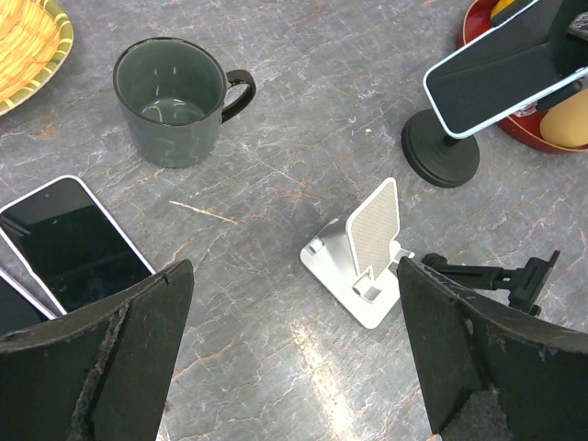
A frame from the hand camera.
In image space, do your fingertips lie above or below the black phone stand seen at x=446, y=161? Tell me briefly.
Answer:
The fingertips appear below the black phone stand seen at x=446, y=161 in the image.
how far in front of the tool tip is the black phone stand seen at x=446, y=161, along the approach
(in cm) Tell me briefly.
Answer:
I'd say 26.6 centimetres.
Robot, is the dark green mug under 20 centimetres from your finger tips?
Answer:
no
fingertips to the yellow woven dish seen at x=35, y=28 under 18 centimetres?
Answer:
no
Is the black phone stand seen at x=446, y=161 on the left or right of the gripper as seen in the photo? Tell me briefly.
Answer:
The black phone stand seen at x=446, y=161? right.
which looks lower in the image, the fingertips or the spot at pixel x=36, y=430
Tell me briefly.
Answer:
The spot at pixel x=36, y=430 is lower in the image.
